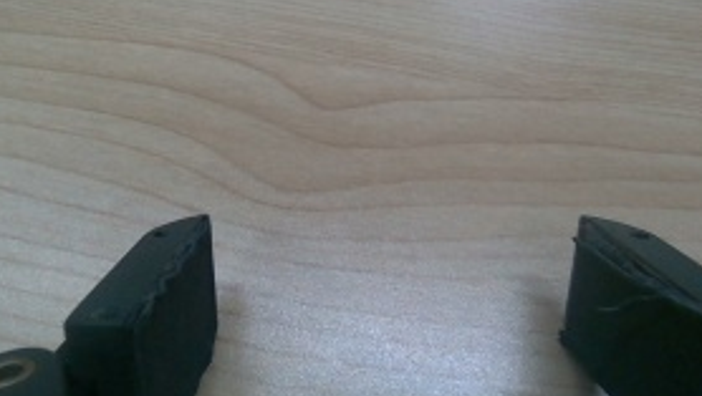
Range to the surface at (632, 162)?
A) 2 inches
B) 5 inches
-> B) 5 inches
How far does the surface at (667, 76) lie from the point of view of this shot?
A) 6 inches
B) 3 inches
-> A) 6 inches
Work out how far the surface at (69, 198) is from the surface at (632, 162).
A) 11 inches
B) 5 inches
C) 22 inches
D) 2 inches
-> B) 5 inches
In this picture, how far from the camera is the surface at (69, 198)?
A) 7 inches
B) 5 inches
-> B) 5 inches
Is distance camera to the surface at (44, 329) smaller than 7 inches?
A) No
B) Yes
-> B) Yes
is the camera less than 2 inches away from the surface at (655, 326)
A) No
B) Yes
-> A) No
